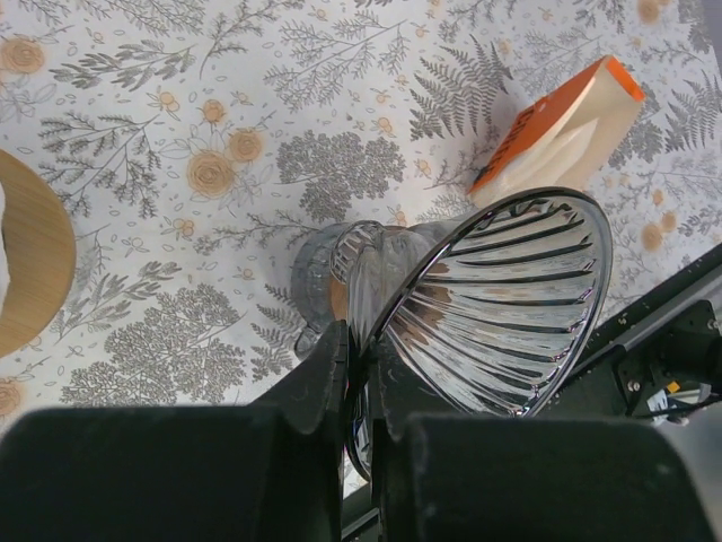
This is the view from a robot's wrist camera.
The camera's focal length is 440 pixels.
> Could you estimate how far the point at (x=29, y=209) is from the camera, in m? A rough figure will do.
Close to 0.22 m.
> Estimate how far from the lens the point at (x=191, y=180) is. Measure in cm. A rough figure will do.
I'd say 38 cm.
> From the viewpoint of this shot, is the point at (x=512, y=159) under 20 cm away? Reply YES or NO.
NO
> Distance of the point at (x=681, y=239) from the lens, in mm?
Around 610 mm.
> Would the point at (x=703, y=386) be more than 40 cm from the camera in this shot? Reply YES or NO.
YES
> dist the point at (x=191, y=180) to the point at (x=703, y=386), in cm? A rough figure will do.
Best guess: 66 cm.
